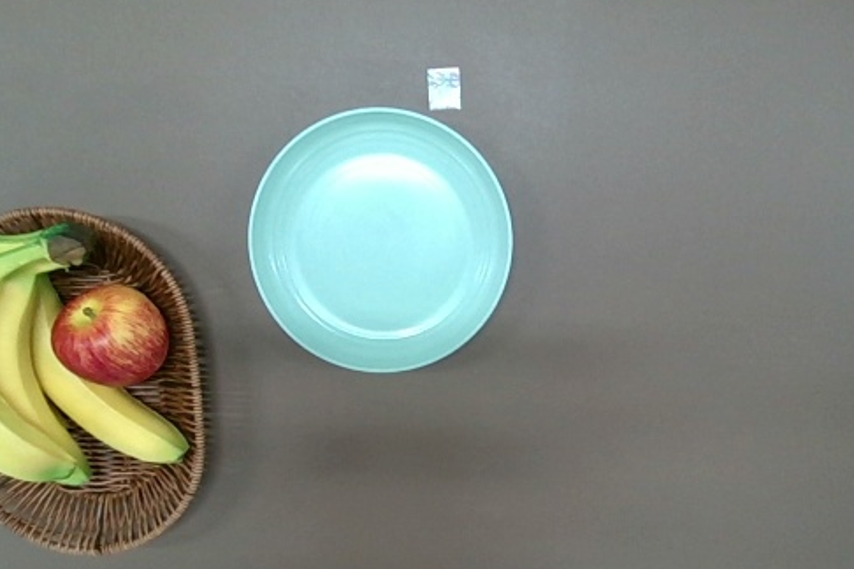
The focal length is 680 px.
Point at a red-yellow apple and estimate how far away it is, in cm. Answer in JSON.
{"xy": [113, 334], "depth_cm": 47.4}
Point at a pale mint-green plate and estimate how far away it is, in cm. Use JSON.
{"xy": [380, 237], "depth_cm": 52.7}
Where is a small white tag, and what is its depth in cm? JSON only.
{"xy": [447, 88], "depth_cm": 51.0}
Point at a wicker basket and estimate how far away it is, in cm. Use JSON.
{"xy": [123, 510], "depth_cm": 56.5}
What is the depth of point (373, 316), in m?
0.538
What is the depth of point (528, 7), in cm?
49.9
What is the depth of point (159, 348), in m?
0.502
